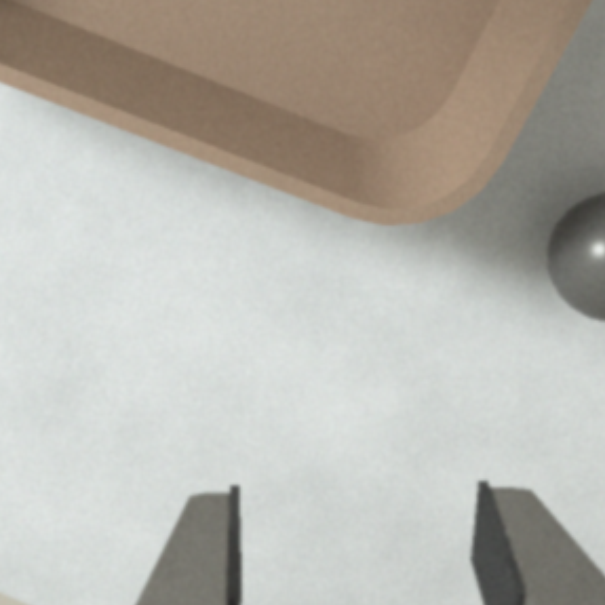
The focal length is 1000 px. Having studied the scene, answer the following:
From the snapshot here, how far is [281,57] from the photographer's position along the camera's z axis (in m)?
0.314

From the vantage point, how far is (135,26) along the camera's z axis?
0.308m

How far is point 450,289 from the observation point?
359mm

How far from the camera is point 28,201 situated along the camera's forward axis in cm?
33.9
